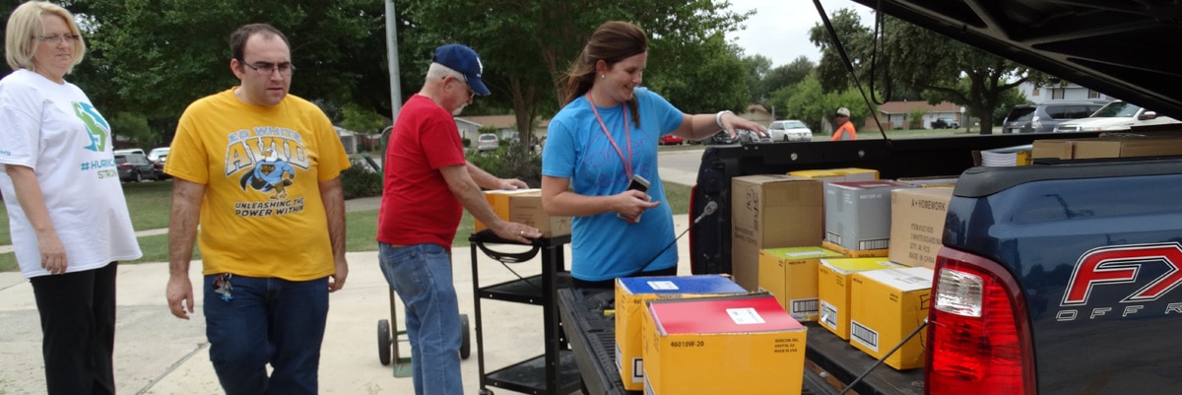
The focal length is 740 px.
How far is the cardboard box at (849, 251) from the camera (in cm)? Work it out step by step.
Edge pixels: (821, 246), (889, 254)
Real size ≈ 21.3 cm
Size in the image = sqrt((889 - 821)^2 + (254 - 246)^2) = 68 px
Distance = focal length * real size / size in the image = 740 * 21.3 / 68 = 231.8 cm
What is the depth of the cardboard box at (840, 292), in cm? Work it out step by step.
Edge pixels: (818, 266), (903, 266)
Real size ≈ 25.0 cm
Size in the image = 903 - 818 = 85 px
Distance = focal length * real size / size in the image = 740 * 25.0 / 85 = 217.6 cm
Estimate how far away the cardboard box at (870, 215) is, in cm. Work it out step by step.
Edge pixels: (824, 187), (915, 187)
Real size ≈ 28.5 cm
Size in the image = 915 - 824 = 91 px
Distance = focal length * real size / size in the image = 740 * 28.5 / 91 = 231.8 cm
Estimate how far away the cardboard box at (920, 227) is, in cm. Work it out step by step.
Edge pixels: (922, 187), (922, 267)
Real size ≈ 22.9 cm
Size in the image = 267 - 187 = 80 px
Distance = focal length * real size / size in the image = 740 * 22.9 / 80 = 211.8 cm
